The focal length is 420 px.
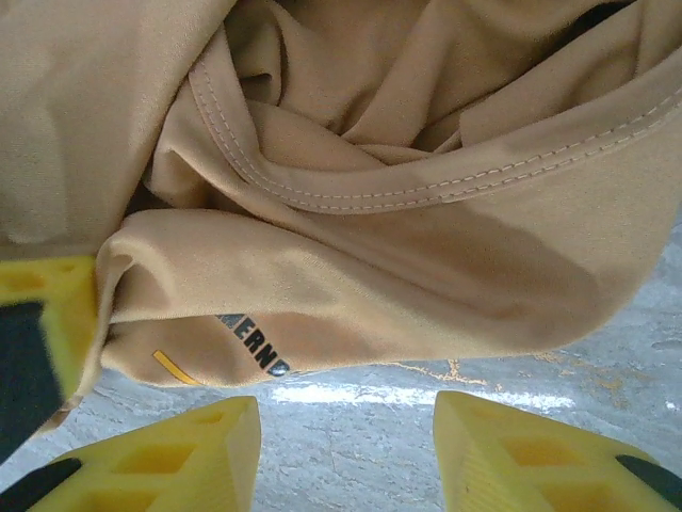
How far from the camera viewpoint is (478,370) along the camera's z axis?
0.15 meters

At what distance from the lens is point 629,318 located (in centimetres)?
13.1

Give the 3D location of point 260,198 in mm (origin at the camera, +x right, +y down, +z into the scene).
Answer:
(-23, -16, 116)

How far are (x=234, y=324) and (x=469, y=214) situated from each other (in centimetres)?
8.3

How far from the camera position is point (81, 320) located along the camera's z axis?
114 mm

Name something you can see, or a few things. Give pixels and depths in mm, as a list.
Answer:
- stitched hem [425,198]: 111 mm

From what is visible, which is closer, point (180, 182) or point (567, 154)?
point (567, 154)

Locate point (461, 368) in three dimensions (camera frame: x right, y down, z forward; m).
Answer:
(0.044, 0.041, 0.151)

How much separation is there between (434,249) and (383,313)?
2.3 centimetres

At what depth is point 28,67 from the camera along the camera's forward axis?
0.12m

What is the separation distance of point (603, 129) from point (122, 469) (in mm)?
118

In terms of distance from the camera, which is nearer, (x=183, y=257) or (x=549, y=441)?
(x=549, y=441)

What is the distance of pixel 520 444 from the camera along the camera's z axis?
0.07 m

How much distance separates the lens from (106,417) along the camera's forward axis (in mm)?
218

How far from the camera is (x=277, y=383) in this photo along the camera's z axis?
179 mm

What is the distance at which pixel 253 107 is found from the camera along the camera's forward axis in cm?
12.6
